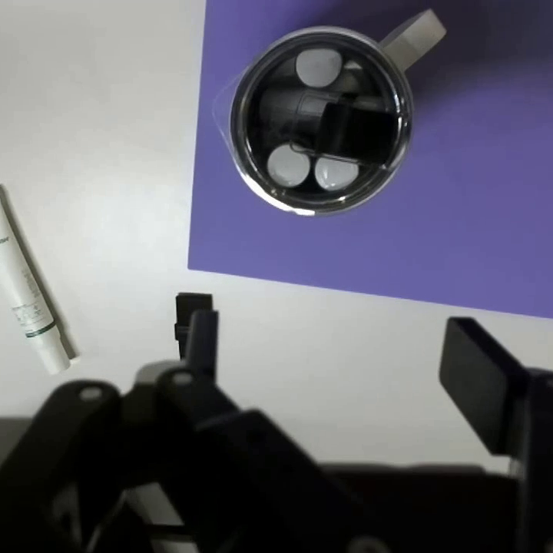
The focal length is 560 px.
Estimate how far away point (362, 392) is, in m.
0.422
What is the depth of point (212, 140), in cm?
36.7
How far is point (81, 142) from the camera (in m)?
0.380
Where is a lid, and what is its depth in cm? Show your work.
Pixel: (300, 127)
Edges: (231, 117), (409, 117)
Span in pixels = 409 - 231 = 178 px
Real span ≈ 8.2 cm
Distance = focal length · real span / span in pixels = 560 · 8.2 / 178 = 25.8 cm
